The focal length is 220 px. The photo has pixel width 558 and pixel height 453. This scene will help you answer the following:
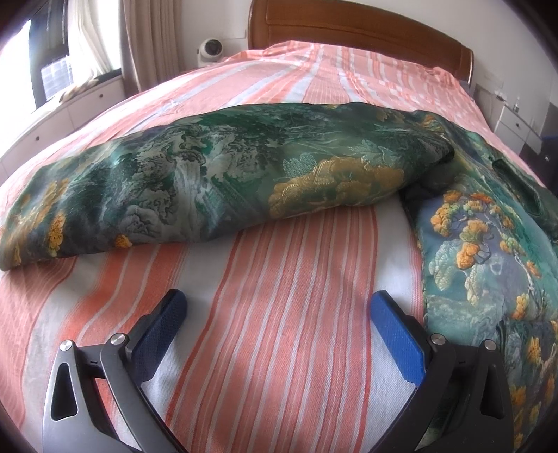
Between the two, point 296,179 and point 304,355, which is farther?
point 296,179

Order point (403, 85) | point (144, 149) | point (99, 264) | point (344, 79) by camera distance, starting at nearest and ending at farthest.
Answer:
1. point (99, 264)
2. point (144, 149)
3. point (344, 79)
4. point (403, 85)

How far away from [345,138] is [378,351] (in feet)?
0.413

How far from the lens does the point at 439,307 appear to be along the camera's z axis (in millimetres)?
79

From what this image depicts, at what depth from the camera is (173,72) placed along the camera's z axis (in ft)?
4.790

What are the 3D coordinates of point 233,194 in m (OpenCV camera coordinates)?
(-0.023, -0.016, 0.108)

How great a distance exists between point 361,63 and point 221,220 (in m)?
1.411

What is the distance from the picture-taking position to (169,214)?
0.336ft

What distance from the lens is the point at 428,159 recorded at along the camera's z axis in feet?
0.421

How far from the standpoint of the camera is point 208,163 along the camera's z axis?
0.113 meters

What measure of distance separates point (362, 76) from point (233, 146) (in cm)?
100.6

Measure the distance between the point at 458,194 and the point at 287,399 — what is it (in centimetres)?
16.5

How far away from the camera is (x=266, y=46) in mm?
1300

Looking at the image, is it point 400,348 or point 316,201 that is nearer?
point 400,348

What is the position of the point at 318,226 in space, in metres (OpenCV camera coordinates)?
(0.023, 0.000, 0.126)

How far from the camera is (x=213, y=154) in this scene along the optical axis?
0.384 ft

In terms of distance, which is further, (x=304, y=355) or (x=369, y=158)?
(x=369, y=158)

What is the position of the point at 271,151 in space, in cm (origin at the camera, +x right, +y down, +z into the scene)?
(-0.4, -4.3, 11.9)

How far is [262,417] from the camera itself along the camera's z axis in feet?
0.192

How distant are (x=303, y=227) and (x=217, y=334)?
7.4 cm

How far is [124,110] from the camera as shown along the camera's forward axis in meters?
0.312

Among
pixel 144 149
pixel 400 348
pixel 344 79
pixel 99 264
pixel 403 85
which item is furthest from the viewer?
pixel 403 85

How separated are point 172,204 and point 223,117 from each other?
3.73 inches
